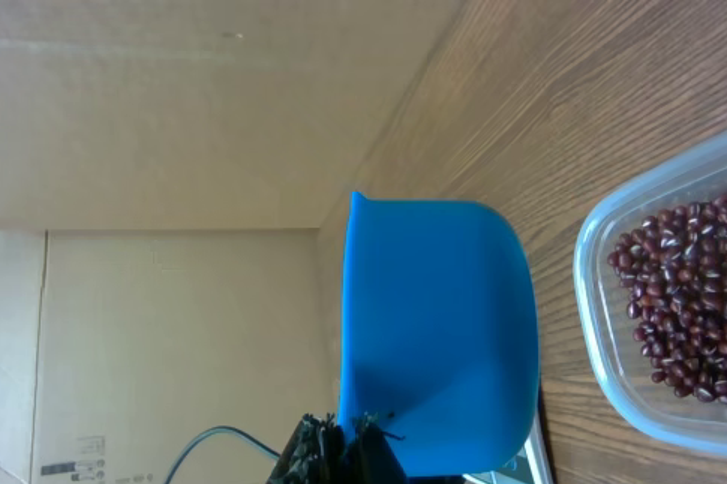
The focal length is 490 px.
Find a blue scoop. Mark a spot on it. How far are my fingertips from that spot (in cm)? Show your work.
Where the fingertips would meet: pixel (350, 446), depth: about 9.5 cm
Blue scoop: pixel (439, 319), depth: about 10.3 cm
Ahead = object depth - fingertip depth = 10.3 - 9.5 = 0.8 cm
Right of the fingertips: about 1.9 cm
Down from the fingertips: about -2.4 cm
Straight-line distance = sqrt(ahead^2 + right^2 + down^2) = sqrt(0.8^2 + 1.9^2 + (-2.4)^2) = 3.2 cm
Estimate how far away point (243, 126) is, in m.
0.692
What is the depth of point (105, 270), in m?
1.071
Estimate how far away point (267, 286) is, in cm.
119.6
